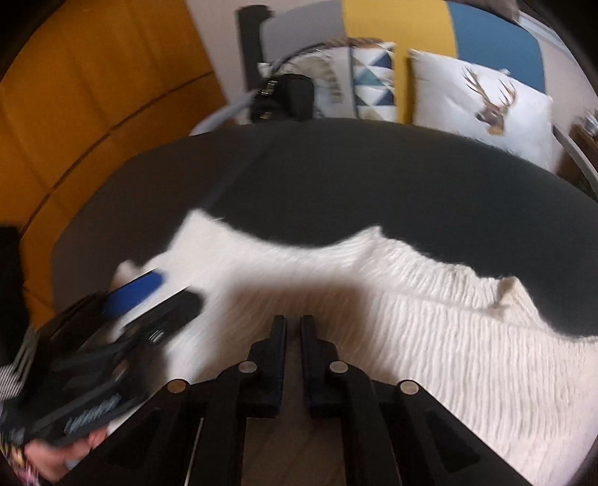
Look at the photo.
is the camera less than 50 cm away from the spot at 173,177
(1) Yes
(2) No
Answer: 1
What's the distance to the spot at 330,239 from the camera position?
(1) 17.6 cm
(2) 34.7 cm
(3) 68.6 cm
(4) 135.4 cm
Answer: 1
For this image, determine the depth of the spot at 210,272.
(1) 7.9 cm
(2) 15.4 cm
(3) 2.1 cm
(4) 4.1 cm
Answer: 2
Less than 7 cm from the camera: is that where the spot at 478,319 is?
(1) No
(2) Yes
Answer: 1
Which object, the spot at 180,394 or the spot at 481,332, has more distance to the camera?
(1) the spot at 481,332
(2) the spot at 180,394
Answer: 1
How far away does the spot at 350,326 sit from the point where this was shot?
(1) 27.2 cm
(2) 17.8 cm
(3) 11.7 cm
(4) 7.7 cm
Answer: 3
